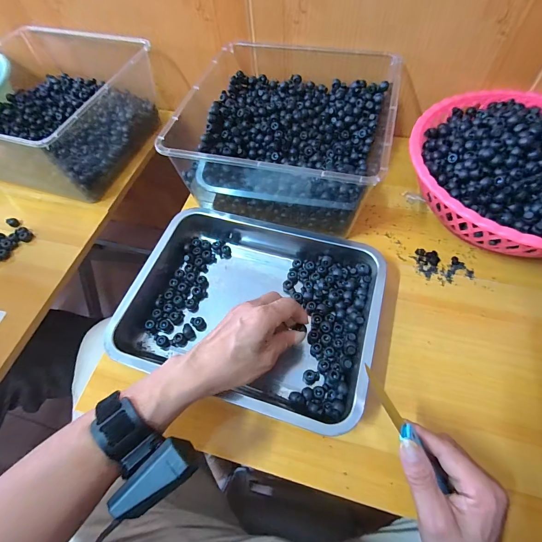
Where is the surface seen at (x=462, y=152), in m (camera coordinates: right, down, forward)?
(0.259, -0.160, 0.422)

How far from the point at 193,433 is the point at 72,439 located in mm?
174

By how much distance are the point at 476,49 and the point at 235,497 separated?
93.7 cm

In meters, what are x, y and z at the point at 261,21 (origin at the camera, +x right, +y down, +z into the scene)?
(-0.016, -0.407, 0.510)

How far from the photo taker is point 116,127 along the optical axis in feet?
1.950

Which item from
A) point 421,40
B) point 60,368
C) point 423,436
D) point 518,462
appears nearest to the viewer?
point 423,436

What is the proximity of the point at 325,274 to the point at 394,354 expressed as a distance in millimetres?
136

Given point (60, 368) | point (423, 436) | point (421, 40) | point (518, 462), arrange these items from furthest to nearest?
point (60, 368), point (421, 40), point (518, 462), point (423, 436)

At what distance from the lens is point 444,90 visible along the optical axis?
51.5 cm

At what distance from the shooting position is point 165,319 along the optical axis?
0.426 metres

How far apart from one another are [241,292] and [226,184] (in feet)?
0.529

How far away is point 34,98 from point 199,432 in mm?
710

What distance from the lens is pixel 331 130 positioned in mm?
518

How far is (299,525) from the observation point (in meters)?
0.685

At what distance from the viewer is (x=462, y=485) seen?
0.858ft

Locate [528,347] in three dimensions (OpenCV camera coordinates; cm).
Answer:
(32.5, 9.6, 39.3)

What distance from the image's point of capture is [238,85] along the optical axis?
1.856ft

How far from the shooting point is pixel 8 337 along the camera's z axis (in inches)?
17.16

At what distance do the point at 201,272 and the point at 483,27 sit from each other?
0.534 m

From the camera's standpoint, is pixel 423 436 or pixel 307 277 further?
pixel 307 277

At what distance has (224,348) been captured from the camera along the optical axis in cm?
29.9

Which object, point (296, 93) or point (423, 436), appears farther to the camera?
point (296, 93)

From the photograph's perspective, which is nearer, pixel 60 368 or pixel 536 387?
pixel 536 387
